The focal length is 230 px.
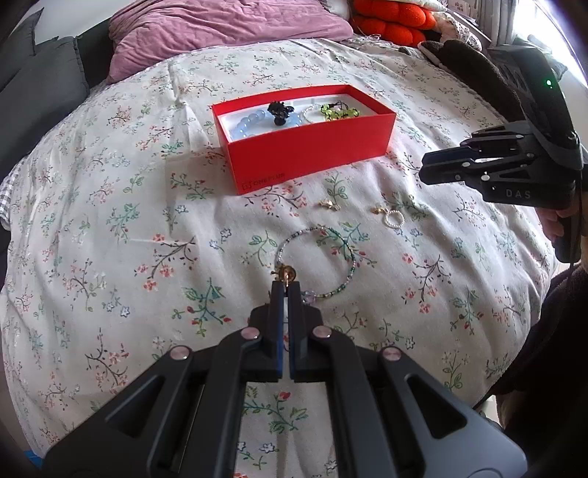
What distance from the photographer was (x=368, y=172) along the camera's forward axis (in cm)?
22.2

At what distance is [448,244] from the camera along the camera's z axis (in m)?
0.170

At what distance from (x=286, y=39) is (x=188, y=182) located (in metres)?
0.649

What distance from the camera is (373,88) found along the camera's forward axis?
0.345 meters

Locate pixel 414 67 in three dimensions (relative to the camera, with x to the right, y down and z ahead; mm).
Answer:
(341, -429, 401)

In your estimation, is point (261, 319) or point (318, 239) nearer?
point (261, 319)

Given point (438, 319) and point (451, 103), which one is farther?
point (451, 103)

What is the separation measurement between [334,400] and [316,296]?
106mm

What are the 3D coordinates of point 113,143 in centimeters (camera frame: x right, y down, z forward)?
(-26.8, -13.9, 25.9)

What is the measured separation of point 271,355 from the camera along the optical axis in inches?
2.75

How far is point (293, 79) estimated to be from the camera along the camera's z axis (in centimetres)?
34.8

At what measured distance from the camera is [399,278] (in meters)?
0.158

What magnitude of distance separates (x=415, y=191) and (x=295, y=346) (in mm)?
210

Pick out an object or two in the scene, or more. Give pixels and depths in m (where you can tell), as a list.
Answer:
- floral bedspread (110, 257): 0.164 m
- red box (305, 154): 0.198 m
- beaded bracelet (346, 257)

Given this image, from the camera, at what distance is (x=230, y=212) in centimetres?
19.3

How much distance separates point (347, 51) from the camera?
0.408 metres

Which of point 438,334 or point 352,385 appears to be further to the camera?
point 438,334

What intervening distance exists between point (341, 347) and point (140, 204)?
0.218 meters
